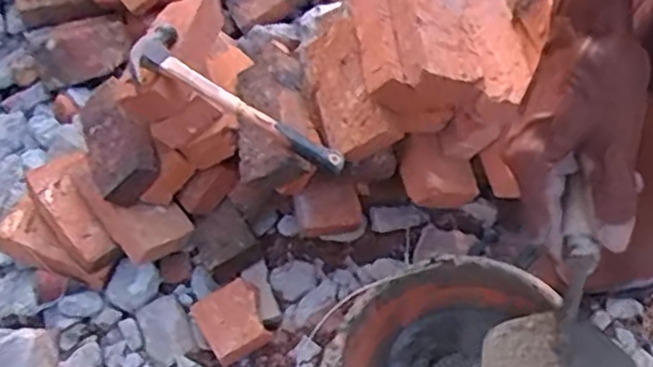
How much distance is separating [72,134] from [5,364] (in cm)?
36.0

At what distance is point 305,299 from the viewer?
921 millimetres

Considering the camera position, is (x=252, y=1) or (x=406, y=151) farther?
(x=252, y=1)

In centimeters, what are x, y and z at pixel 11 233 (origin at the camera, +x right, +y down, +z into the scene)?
(-40.7, 6.5, 92.3)

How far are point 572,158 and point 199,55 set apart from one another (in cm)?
57.8

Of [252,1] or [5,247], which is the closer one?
[5,247]

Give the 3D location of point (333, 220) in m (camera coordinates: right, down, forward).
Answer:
(0.009, 0.048, 0.904)

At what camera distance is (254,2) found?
1.19 meters

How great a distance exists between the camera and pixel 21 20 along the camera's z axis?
3.964 ft

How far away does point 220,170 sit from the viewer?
2.936 ft

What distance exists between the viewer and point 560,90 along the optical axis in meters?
0.37

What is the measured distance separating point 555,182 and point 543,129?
30 mm

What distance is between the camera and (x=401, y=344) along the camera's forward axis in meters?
0.79

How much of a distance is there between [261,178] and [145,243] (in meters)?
0.17

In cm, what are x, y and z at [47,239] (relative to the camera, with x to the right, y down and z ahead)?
(-36.0, 7.2, 91.9)

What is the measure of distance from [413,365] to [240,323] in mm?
218

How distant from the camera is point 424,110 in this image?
0.78 meters

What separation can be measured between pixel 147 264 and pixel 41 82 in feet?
1.32

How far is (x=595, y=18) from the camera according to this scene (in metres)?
0.36

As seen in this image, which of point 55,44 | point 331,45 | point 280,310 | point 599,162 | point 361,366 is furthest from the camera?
point 55,44

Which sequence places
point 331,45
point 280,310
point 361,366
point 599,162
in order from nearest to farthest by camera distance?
1. point 599,162
2. point 361,366
3. point 331,45
4. point 280,310

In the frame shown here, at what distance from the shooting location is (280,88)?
2.738 feet

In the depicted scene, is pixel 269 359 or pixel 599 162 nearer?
pixel 599 162
